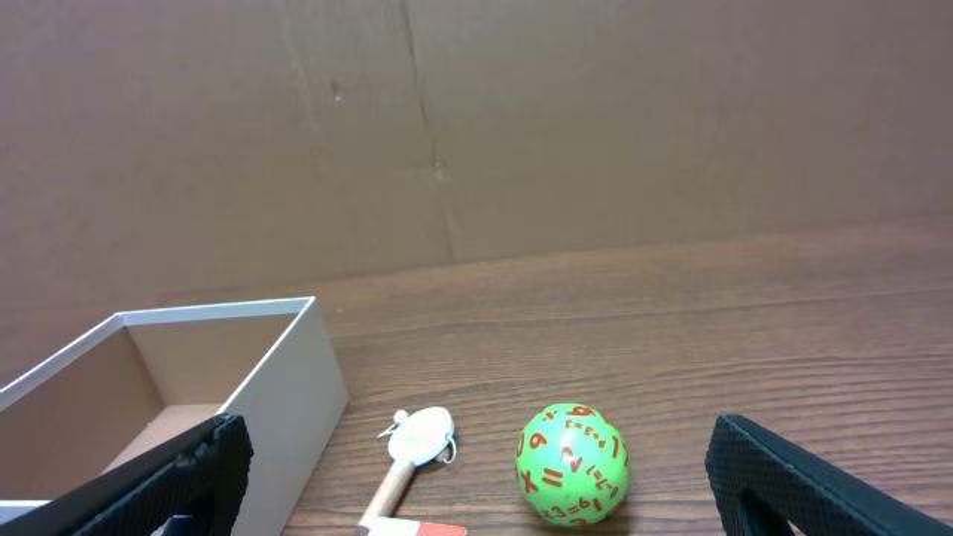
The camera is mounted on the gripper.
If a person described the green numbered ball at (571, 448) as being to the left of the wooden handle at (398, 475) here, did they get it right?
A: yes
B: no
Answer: B
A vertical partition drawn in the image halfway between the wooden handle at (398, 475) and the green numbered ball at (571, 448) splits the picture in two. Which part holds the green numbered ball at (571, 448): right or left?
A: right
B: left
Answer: A
